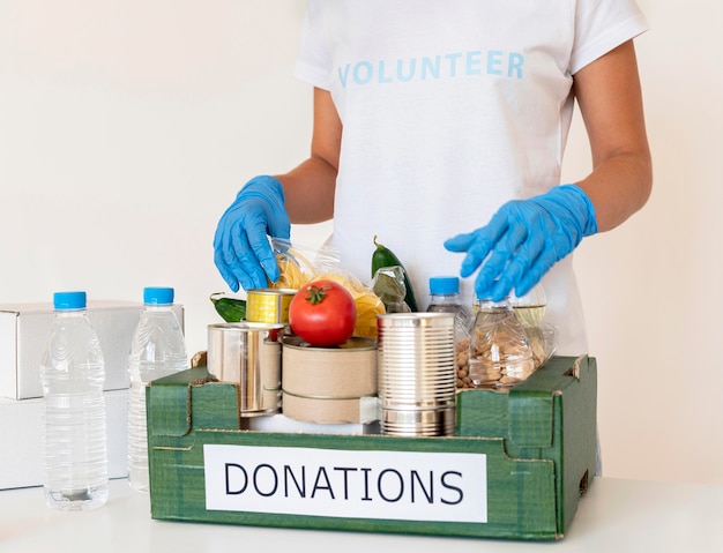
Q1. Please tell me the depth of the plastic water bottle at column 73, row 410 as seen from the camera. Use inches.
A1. 59.0

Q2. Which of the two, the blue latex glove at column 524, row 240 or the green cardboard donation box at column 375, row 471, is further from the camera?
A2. blue latex glove

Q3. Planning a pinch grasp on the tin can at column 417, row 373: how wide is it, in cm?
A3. 7.1

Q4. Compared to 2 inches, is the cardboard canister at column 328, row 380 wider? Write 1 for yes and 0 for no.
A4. 1

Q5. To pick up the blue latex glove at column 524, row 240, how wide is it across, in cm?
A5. 8.5

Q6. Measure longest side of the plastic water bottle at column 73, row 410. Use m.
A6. 0.230

